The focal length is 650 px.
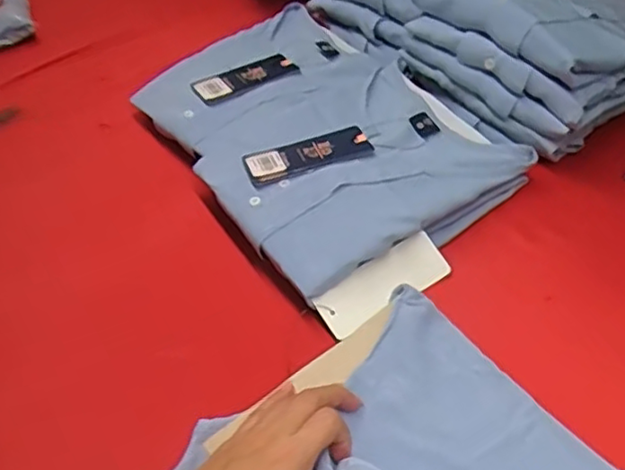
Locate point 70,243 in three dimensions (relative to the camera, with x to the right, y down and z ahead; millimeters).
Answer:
(-258, 9, 694)

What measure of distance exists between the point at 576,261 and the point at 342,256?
0.201 m

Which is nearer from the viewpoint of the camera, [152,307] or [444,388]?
[444,388]

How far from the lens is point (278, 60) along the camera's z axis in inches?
30.63

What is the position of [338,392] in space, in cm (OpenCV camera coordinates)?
(1.8, 11.2, 46.5)

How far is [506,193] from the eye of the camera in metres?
0.618

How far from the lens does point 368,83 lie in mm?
717

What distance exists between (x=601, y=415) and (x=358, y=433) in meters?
0.190

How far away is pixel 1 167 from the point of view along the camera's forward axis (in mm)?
757

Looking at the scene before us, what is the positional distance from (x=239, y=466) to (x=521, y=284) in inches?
11.12

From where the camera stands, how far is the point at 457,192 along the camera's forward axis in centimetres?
60.4

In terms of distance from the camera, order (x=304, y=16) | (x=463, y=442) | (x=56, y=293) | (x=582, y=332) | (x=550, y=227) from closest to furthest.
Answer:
(x=463, y=442), (x=582, y=332), (x=550, y=227), (x=56, y=293), (x=304, y=16)

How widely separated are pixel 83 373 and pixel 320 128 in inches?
14.21

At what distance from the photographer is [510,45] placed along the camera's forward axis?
1.981 ft

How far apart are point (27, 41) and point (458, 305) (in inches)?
29.08

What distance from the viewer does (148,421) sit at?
711 mm

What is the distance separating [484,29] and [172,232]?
0.369m

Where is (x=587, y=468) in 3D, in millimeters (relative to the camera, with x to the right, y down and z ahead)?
(181, 154, 430)

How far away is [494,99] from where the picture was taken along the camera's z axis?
2.129 ft

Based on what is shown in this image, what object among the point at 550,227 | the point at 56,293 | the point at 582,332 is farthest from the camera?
the point at 56,293

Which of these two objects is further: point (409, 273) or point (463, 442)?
point (409, 273)

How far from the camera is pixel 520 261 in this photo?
565 millimetres

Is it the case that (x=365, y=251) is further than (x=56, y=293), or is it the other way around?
(x=56, y=293)
